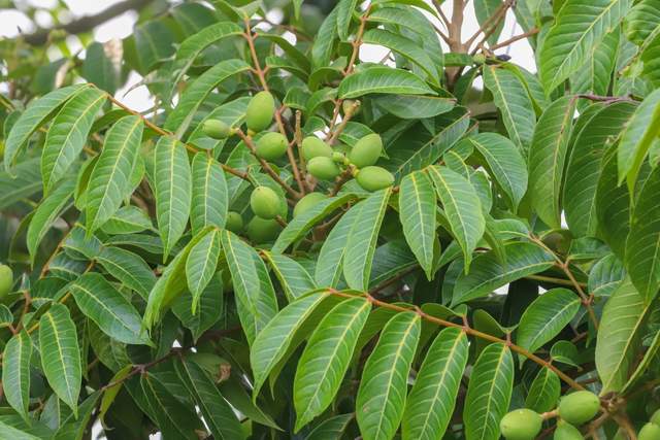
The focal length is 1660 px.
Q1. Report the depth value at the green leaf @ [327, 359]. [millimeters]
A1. about 1318 millimeters

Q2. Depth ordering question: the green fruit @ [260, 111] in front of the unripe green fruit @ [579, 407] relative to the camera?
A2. no

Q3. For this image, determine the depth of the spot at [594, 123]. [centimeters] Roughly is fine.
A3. about 140 centimeters

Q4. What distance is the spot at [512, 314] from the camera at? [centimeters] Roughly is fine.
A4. about 154 centimeters

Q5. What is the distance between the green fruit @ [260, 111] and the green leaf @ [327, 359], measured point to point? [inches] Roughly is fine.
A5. about 12 inches

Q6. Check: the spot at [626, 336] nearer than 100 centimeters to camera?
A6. no

